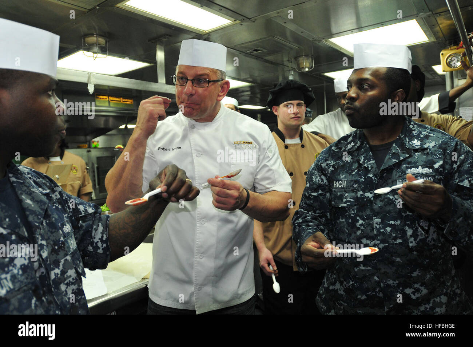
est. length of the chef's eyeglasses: 0.17 m
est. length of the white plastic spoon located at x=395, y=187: 0.15 m
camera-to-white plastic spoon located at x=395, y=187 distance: 1.22 m
